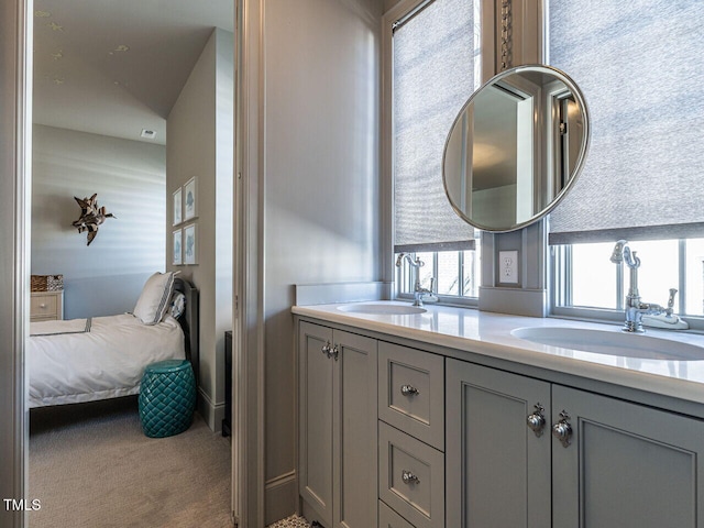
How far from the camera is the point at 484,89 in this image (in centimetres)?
156

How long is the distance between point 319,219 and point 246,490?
122 cm

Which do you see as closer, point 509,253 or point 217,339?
point 509,253

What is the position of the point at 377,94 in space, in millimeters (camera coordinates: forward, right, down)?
(2072, 142, -931)

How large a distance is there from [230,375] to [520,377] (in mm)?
2043

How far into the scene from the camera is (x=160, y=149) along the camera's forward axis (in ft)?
17.1

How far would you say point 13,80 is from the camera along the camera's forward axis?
48.0 inches

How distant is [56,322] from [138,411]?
3.10ft

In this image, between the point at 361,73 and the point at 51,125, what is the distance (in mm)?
4443

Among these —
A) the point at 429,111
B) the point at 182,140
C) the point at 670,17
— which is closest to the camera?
the point at 670,17

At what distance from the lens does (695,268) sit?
42.6 inches

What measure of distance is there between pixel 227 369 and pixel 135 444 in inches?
27.2

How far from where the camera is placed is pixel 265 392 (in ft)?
5.40

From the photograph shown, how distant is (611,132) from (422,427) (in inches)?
43.3

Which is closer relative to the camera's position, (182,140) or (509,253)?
(509,253)

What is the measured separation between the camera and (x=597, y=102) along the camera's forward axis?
125 centimetres

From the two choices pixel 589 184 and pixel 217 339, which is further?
pixel 217 339

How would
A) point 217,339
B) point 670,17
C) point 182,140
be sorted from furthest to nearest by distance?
1. point 182,140
2. point 217,339
3. point 670,17

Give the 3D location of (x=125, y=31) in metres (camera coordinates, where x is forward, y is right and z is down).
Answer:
(2.69, -1.61, -1.65)

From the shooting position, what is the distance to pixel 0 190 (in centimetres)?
121

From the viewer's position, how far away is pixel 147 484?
192cm

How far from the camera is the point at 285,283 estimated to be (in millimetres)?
1707

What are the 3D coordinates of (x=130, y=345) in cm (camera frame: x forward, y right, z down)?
(266, -156, 58)
